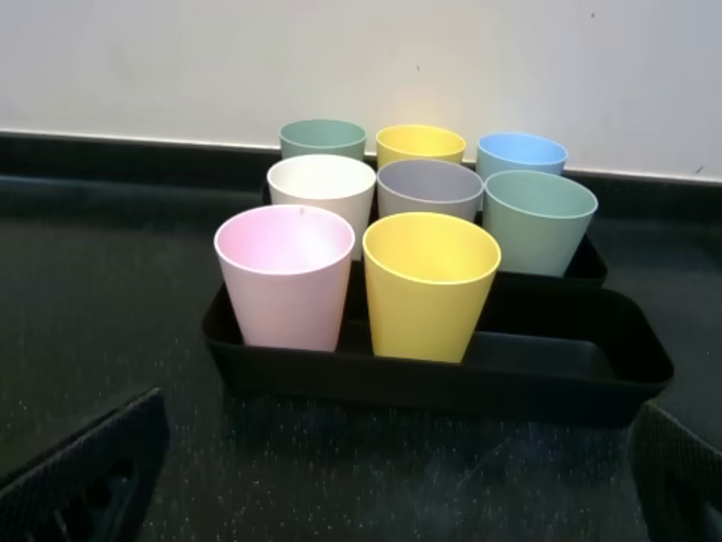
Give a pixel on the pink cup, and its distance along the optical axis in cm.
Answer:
[286, 279], 24.2 cm

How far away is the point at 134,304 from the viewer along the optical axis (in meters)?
0.363

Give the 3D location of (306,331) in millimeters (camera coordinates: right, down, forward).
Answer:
(-30, 33, 269)

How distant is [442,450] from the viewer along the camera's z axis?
26.4cm

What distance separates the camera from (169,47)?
1.529ft

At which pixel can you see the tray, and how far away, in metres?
(564,378), 0.255 metres

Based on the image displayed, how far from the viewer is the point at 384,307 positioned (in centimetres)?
26.3

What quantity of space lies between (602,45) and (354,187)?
10.26 inches

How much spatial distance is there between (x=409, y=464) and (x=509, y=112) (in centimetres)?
34.4

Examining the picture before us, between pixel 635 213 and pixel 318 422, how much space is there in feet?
1.269

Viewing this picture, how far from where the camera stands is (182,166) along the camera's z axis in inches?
20.16

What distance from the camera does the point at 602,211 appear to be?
0.479 metres

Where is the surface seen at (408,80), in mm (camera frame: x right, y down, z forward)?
(45, -179, 457)

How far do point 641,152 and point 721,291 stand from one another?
0.147 m

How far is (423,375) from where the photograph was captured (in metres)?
0.265

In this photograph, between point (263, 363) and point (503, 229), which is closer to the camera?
point (263, 363)

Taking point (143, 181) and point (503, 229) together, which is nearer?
point (503, 229)

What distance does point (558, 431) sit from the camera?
278 millimetres

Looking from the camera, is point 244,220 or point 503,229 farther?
point 503,229
